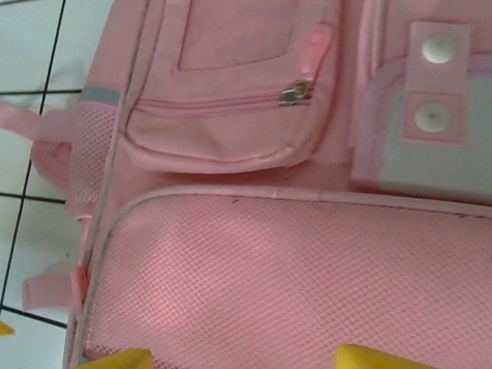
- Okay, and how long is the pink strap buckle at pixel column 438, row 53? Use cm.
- 5.5 centimeters, roughly.
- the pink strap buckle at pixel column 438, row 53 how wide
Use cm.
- Around 2.5 centimeters, I'd say.
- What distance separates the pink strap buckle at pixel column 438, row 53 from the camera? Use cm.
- 18.2 centimeters, roughly.
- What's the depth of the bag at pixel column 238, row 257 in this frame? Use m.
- 0.179 meters.
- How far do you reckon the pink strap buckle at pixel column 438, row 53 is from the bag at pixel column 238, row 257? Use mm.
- Roughly 128 millimeters.
